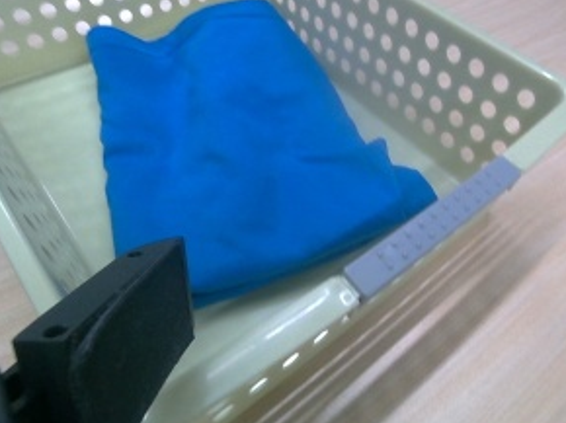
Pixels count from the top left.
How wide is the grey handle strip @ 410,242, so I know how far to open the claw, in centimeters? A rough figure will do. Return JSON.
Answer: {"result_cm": 1}
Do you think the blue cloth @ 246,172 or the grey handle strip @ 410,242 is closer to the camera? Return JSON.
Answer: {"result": "grey handle strip"}
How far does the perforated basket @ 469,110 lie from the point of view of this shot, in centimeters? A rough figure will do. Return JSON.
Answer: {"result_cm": 23}
